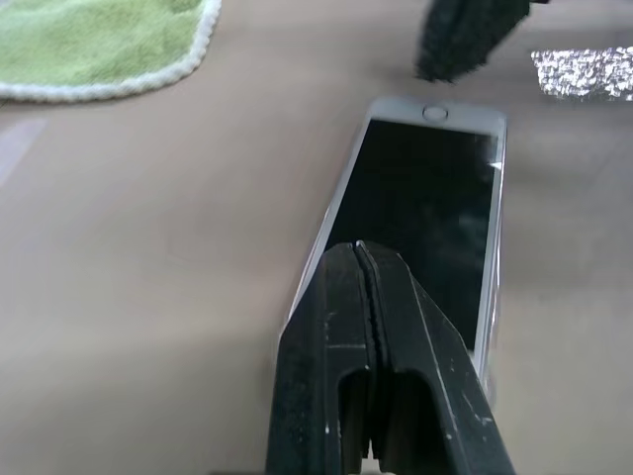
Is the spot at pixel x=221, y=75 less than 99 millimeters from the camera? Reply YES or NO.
NO.
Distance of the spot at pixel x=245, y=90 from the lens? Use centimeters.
19.2 centimeters.
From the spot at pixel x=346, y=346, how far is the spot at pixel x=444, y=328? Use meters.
0.017 meters.
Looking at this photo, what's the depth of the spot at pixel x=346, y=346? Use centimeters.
6.0 centimeters.
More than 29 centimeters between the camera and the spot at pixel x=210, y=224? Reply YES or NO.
NO.
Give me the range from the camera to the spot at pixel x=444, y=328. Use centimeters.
6.5 centimeters.
